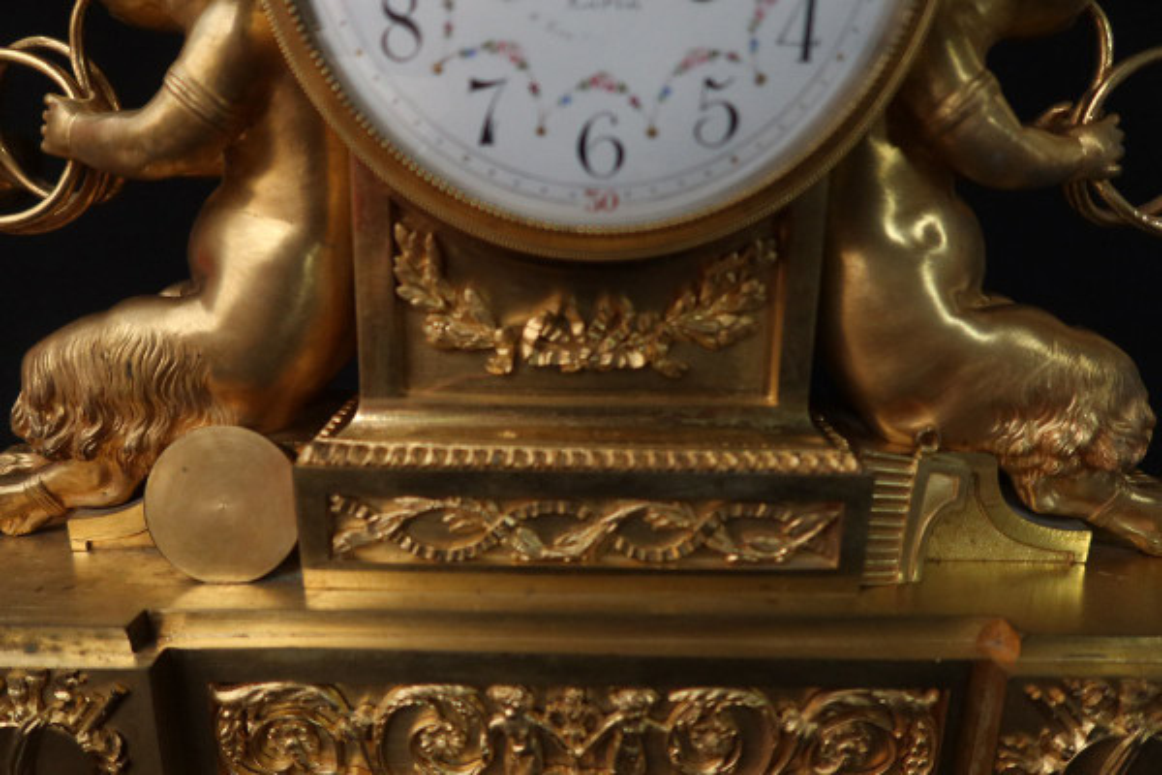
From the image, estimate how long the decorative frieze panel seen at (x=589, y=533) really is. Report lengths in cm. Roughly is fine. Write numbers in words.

Eleven centimetres

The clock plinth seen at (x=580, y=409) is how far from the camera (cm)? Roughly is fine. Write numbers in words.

Thirty centimetres

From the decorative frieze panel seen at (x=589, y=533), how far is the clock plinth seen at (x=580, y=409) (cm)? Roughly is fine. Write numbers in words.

Three centimetres

